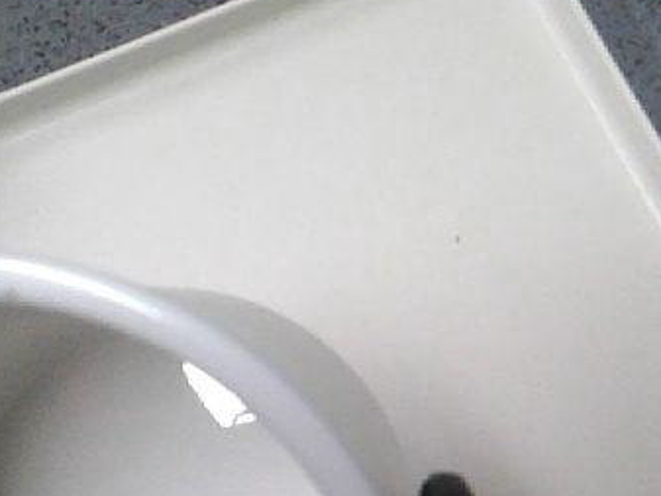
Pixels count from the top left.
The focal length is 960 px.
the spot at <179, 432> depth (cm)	18.3
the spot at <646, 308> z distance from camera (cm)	29.8
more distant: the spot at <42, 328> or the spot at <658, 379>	spot at <658, 379>
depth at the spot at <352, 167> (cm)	31.5
